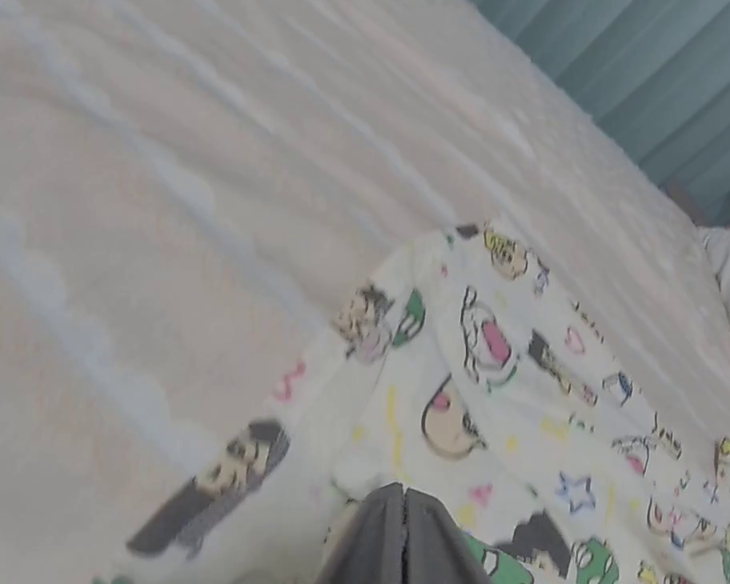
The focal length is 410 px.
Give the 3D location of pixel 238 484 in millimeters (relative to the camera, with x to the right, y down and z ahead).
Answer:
(-44, 66, 134)

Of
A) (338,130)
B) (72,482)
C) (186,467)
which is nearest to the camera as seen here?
(72,482)

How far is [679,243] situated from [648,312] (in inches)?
17.53

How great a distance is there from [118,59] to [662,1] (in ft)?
4.76

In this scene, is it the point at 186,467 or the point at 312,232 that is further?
the point at 312,232

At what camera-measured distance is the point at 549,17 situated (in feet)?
3.56

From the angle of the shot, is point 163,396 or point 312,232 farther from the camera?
point 312,232

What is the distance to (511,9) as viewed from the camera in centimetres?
111.9

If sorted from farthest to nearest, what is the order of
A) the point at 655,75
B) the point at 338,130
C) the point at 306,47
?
1. the point at 655,75
2. the point at 306,47
3. the point at 338,130

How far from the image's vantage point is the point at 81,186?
16.0cm

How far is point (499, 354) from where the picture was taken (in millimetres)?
231

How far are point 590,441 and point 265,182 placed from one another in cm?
24.4

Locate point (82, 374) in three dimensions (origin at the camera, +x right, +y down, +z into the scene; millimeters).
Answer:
(-98, 28, 127)

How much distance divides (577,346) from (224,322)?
24.2 cm

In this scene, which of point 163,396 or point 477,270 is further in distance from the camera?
point 477,270

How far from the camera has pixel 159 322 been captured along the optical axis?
0.15 metres

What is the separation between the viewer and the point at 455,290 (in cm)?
24.0

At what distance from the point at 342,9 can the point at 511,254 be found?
0.36m

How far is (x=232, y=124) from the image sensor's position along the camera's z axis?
22.6cm

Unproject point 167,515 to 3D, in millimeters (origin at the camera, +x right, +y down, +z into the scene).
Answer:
(-64, 71, 117)

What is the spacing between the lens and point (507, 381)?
0.727 ft

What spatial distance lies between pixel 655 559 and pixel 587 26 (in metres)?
1.42

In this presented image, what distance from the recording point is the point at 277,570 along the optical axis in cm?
12.3
